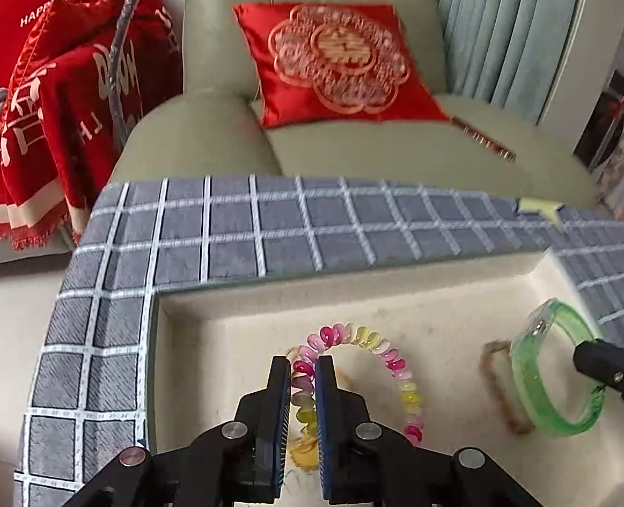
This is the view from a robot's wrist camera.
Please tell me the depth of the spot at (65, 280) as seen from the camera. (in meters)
0.193 m
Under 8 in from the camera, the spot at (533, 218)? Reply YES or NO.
NO
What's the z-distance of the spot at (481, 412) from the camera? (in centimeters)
15.9 cm
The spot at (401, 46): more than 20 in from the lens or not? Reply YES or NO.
YES
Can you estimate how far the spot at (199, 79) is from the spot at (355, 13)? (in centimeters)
42.5 cm
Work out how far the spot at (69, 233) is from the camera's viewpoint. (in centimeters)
64.6 cm
